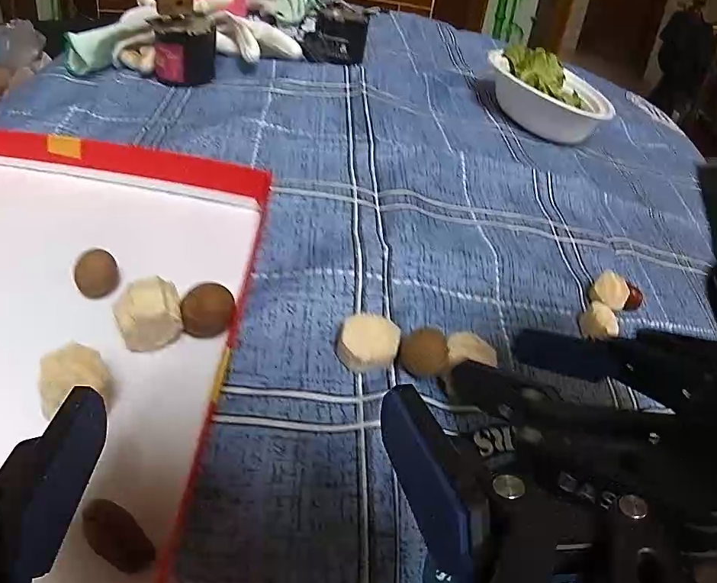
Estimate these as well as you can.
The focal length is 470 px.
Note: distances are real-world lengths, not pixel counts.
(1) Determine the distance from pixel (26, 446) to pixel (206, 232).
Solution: 0.191 m
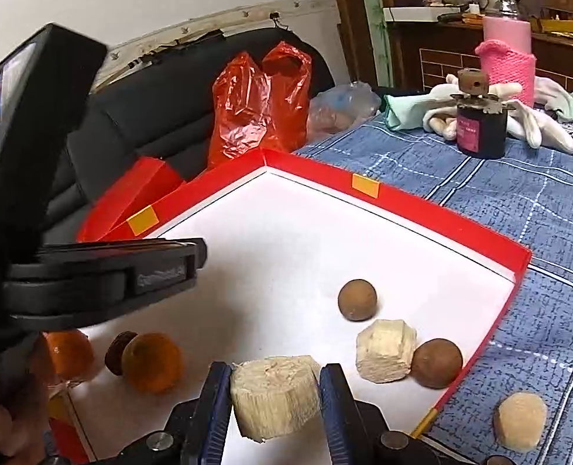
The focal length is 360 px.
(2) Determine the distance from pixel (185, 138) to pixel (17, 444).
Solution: 1.136 m
